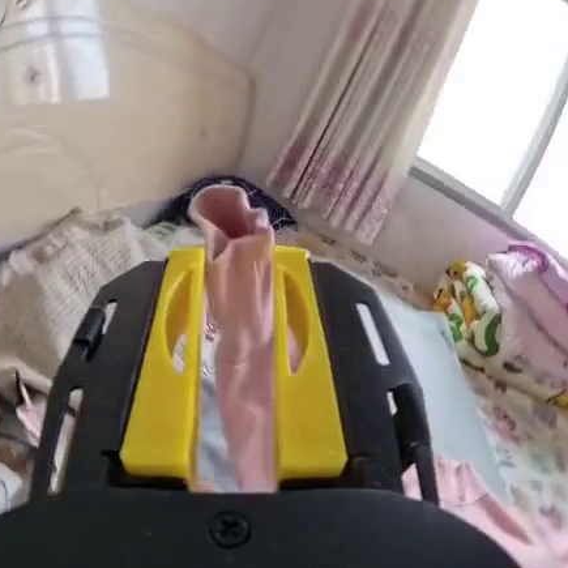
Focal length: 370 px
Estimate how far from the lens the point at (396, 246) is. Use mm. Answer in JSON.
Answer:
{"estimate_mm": 2309}
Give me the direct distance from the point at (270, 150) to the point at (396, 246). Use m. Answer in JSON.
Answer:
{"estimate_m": 0.996}
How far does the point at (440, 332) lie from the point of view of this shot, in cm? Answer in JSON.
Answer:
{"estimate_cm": 179.0}
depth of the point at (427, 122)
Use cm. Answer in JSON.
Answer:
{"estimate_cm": 192.2}
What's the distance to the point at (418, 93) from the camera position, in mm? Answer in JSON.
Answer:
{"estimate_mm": 1830}
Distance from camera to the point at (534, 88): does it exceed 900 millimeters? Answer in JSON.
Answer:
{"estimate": true}
